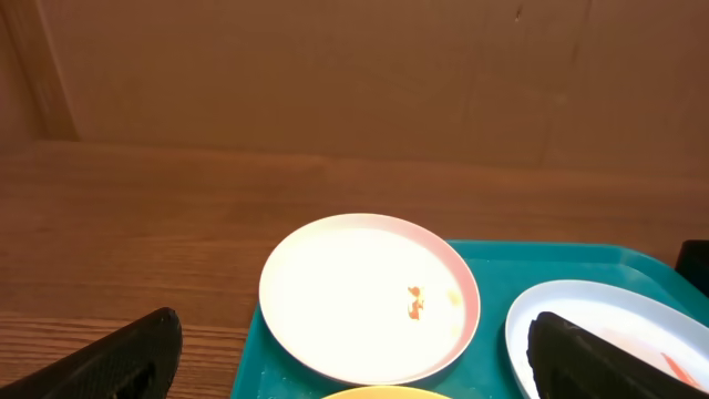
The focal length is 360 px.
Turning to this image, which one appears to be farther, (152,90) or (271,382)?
(152,90)

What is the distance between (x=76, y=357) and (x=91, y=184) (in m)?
0.527

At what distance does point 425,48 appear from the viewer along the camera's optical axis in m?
0.539

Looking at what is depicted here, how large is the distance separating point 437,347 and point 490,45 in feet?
1.483

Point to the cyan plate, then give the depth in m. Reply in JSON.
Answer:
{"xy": [604, 315], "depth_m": 0.322}

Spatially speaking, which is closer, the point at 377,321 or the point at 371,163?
the point at 377,321

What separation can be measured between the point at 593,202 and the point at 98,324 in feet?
2.005

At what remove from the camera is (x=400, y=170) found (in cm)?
57.9

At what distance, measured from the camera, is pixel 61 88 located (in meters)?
0.575

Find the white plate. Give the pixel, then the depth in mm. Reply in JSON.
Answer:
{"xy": [366, 294], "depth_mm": 326}

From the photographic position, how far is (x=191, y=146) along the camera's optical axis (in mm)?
618

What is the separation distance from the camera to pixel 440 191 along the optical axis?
525mm

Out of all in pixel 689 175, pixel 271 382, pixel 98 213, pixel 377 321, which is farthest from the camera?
pixel 689 175

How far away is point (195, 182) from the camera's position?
0.509 meters

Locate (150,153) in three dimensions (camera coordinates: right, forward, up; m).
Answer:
(-0.338, 0.586, 0.078)

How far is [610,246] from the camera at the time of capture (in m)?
0.394

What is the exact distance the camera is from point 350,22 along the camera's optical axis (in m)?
0.523

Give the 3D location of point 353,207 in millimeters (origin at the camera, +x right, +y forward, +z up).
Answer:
(-3, 472, -9)

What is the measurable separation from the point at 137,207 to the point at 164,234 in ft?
0.254
